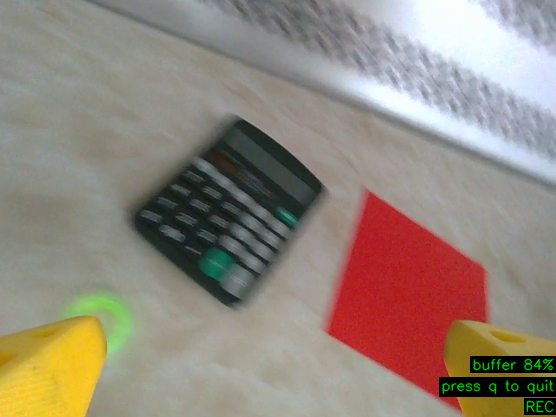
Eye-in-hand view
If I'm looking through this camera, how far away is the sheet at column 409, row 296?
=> 14.3 inches
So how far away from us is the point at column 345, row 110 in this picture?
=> 19.5 inches
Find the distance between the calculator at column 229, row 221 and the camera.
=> 11.5 inches
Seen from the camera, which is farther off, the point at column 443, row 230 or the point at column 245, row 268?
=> the point at column 443, row 230
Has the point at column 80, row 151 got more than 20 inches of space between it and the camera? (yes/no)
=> no
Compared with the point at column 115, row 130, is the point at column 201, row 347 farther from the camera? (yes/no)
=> no
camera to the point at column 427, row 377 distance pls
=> 12.7 inches
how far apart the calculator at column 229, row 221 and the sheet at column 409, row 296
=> 8.4 inches
